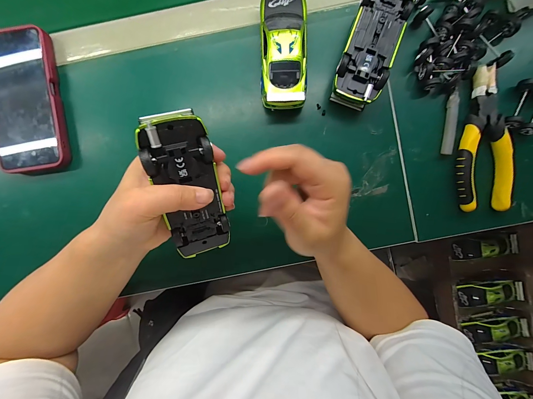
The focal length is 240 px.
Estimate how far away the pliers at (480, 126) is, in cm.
28.0
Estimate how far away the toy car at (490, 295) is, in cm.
50.5
